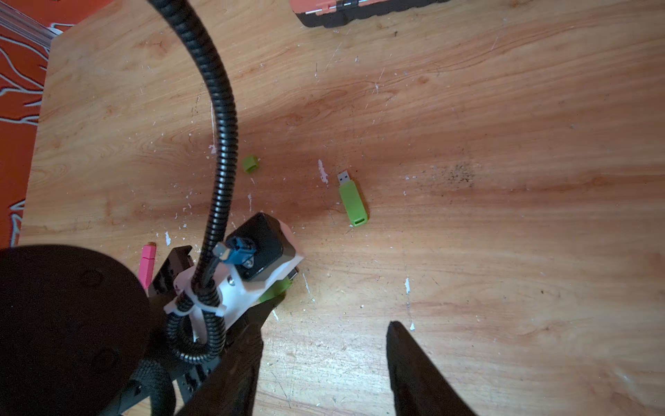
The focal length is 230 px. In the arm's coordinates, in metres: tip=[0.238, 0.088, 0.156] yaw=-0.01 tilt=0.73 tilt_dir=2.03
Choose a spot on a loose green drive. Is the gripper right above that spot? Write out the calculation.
Loose green drive: at (353, 203)
Going straight down, the gripper lands at: (382, 285)
Gap right in the picture: about -0.027 m
Gap up in the picture: about 0.076 m
Picture right, in the arm's axes = (cos(yaw), sin(yaw)) = (cos(-0.01), sin(-0.01)) = (1.000, -0.010)
Picture up, in the arm's axes = (-sin(yaw), cos(yaw)) = (0.010, 1.000)
Move = gap right * picture right + gap up * picture up = -0.027 * (1.000, -0.010) + 0.076 * (0.010, 1.000) = (-0.026, 0.076) m
Target = tip + move = (0.238, 0.088) + (-0.026, 0.076) = (0.212, 0.164) m
Distance to move = sqrt((-0.026)^2 + 0.076^2) = 0.080 m
Lined up (within 0.02 m)? 0.080 >= 0.02, so no
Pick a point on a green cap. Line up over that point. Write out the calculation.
Green cap: at (250, 164)
Going straight down, the gripper lands at: (382, 285)
Gap right in the picture: about -0.161 m
Gap up in the picture: about 0.131 m
Picture right, in the arm's axes = (cos(yaw), sin(yaw)) = (cos(-0.01), sin(-0.01)) = (1.000, -0.010)
Picture up, in the arm's axes = (-sin(yaw), cos(yaw)) = (0.010, 1.000)
Move = gap right * picture right + gap up * picture up = -0.161 * (1.000, -0.010) + 0.131 * (0.010, 1.000) = (-0.160, 0.133) m
Target = tip + move = (0.238, 0.088) + (-0.160, 0.133) = (0.078, 0.221) m
Distance to move = sqrt((-0.160)^2 + 0.133^2) = 0.208 m
Lined up to begin with (within 0.02 m)? 0.208 >= 0.02, so no
